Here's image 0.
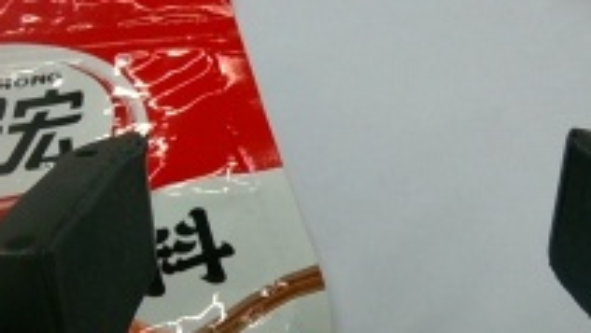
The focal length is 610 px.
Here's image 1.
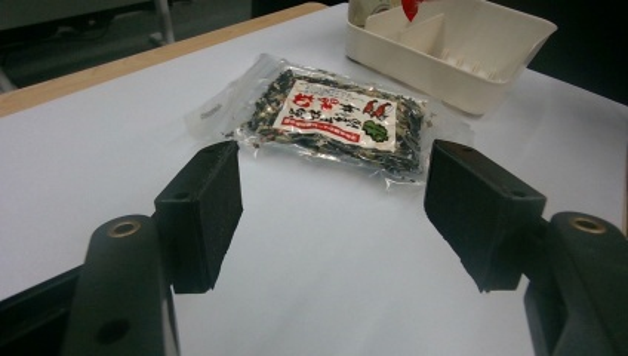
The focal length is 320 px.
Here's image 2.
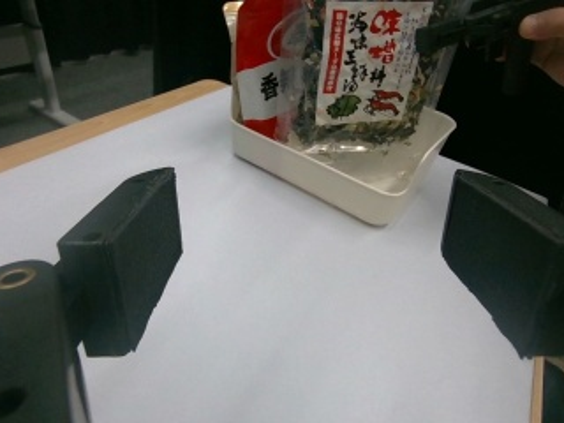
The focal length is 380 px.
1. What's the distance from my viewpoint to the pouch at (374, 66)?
about 375 mm
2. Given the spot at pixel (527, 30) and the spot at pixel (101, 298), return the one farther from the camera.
the spot at pixel (527, 30)
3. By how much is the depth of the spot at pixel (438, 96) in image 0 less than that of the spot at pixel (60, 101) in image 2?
1690 mm
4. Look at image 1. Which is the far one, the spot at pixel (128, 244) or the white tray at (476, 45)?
the white tray at (476, 45)
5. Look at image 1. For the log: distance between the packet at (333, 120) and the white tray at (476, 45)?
about 285 mm
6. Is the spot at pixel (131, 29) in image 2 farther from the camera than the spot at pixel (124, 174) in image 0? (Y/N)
Y
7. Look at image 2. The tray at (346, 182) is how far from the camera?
about 388 mm
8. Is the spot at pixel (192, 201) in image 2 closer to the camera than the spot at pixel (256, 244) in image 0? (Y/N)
N
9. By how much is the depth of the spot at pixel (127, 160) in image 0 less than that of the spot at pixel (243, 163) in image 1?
192 mm
